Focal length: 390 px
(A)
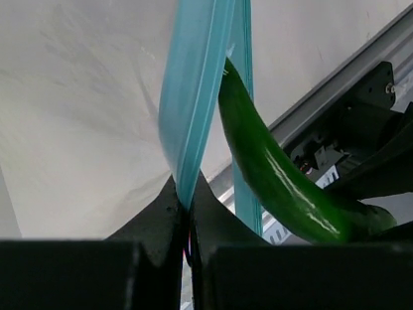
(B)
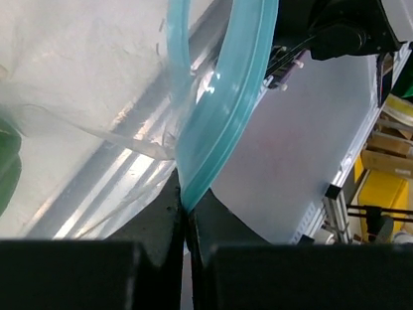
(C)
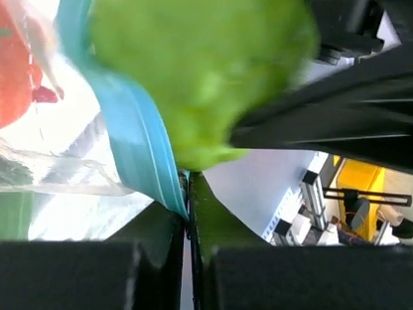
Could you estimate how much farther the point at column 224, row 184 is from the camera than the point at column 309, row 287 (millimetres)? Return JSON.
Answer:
{"answer_mm": 511}
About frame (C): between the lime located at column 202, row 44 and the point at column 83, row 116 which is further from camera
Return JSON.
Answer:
{"answer": "point at column 83, row 116"}
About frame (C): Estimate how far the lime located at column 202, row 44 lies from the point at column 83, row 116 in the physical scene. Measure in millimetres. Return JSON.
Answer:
{"answer_mm": 209}
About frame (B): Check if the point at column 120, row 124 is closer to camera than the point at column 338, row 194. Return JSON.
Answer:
{"answer": true}
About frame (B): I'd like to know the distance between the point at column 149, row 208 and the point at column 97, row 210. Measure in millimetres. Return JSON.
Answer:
{"answer_mm": 242}
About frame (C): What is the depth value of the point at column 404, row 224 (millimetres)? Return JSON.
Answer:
{"answer_mm": 4407}
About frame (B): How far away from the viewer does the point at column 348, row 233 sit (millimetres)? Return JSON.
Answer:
{"answer_mm": 926}
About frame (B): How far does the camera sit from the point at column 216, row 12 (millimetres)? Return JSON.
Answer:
{"answer_mm": 370}
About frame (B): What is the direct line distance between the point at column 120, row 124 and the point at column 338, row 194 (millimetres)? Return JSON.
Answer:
{"answer_mm": 584}
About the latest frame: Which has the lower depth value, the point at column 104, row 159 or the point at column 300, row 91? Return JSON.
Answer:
{"answer": "point at column 300, row 91"}
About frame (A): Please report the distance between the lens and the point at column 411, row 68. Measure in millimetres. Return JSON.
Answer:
{"answer_mm": 537}
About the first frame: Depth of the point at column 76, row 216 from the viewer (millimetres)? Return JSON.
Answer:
{"answer_mm": 312}
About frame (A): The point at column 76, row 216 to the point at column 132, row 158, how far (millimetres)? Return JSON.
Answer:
{"answer_mm": 64}
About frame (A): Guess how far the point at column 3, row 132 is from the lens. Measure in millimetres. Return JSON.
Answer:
{"answer_mm": 256}
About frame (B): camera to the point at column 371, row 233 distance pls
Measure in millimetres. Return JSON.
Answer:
{"answer_mm": 2745}
